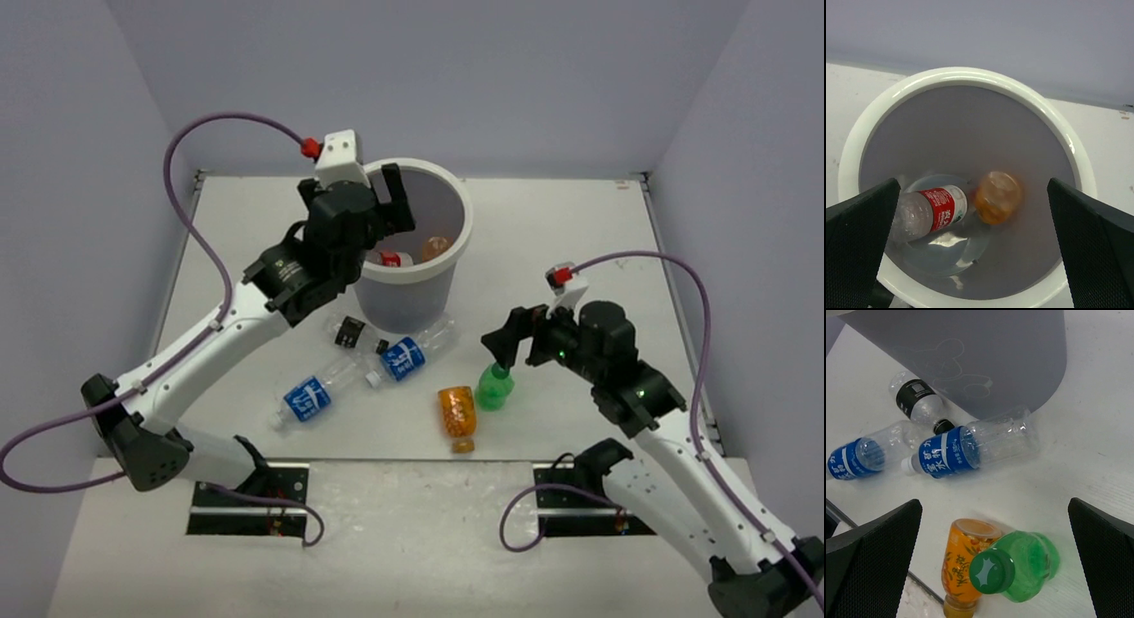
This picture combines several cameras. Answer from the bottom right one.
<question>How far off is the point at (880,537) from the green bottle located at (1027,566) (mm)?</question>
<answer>Around 140 millimeters, point to point.</answer>
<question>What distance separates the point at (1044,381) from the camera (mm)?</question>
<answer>320 millimeters.</answer>
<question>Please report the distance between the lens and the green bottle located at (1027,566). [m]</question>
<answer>The camera is 0.202 meters from the green bottle located at (1027,566).</answer>
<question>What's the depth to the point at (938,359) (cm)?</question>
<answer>Somewhere near 22.9 centimeters.</answer>
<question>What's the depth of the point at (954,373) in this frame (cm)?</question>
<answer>Roughly 25.1 centimeters.</answer>
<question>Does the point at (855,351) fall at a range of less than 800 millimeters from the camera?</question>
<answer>Yes.</answer>
